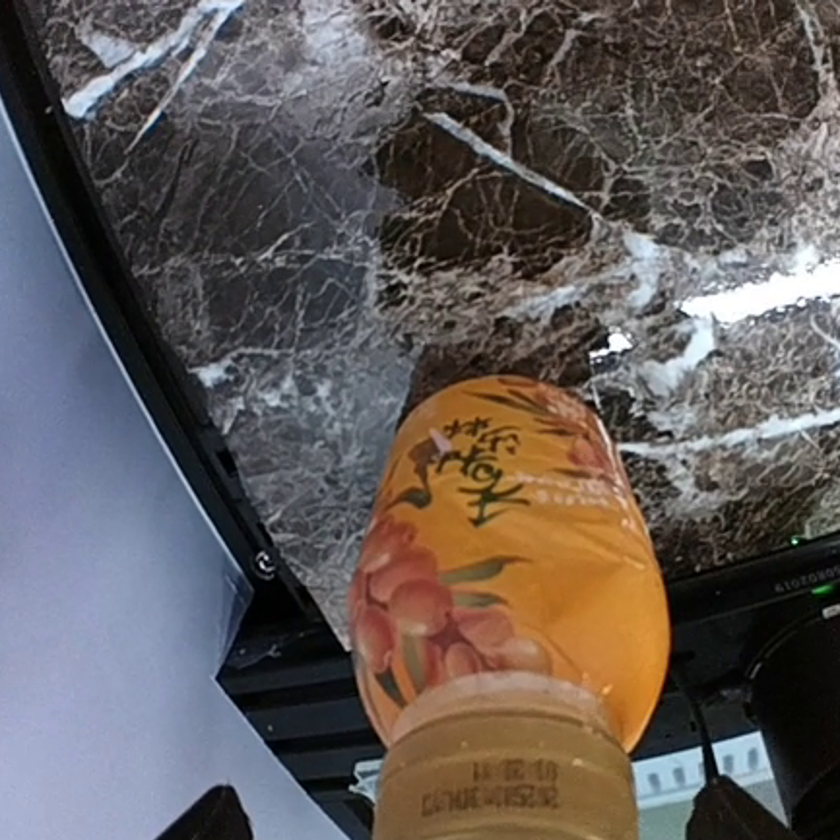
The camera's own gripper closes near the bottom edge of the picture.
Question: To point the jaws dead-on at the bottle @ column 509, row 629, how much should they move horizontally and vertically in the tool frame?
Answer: Shift 5 millimeters right and 25 millimeters up.

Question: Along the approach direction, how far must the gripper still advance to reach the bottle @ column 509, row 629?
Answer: I'd say 17 millimeters.

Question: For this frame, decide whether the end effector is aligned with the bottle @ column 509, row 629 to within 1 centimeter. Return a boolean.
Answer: False

